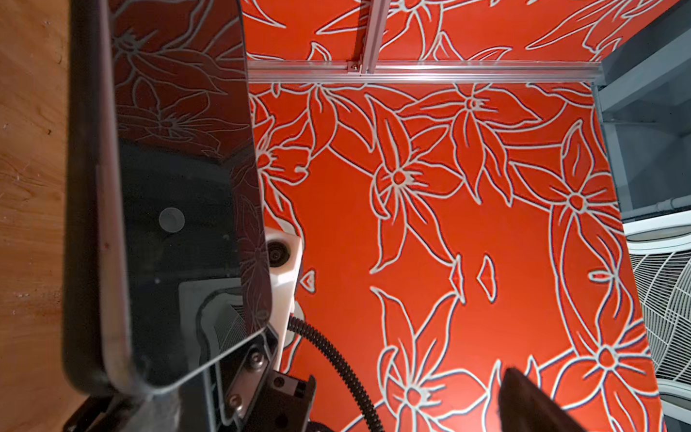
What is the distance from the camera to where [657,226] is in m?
1.75

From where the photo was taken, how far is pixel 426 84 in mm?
763

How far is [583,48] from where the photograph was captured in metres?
0.72

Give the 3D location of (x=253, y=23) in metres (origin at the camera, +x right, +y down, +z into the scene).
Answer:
(-0.179, -0.350, 0.608)

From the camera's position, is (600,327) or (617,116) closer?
(600,327)

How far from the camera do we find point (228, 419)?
13.7 cm

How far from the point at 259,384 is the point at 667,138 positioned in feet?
10.53

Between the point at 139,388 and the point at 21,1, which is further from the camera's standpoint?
the point at 21,1

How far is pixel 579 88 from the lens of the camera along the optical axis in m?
0.78

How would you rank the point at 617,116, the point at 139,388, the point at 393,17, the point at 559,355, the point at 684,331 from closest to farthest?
the point at 139,388 → the point at 393,17 → the point at 559,355 → the point at 684,331 → the point at 617,116

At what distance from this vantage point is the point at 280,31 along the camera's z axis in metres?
0.63

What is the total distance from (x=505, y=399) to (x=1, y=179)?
1.293 ft

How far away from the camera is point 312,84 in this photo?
2.450 ft

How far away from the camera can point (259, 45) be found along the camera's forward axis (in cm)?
66.6

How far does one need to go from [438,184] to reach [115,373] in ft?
2.31

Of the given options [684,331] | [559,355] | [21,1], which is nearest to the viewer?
[21,1]

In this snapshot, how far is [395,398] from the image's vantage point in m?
0.64

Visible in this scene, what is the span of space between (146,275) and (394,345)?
0.64 meters

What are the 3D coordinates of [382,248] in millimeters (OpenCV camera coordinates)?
(75, 61, 692)

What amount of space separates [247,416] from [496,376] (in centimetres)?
64.2

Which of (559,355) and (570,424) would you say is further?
(559,355)

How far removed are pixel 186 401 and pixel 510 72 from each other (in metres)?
0.86

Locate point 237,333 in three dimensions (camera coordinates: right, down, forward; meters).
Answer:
(-0.038, 0.038, 0.114)
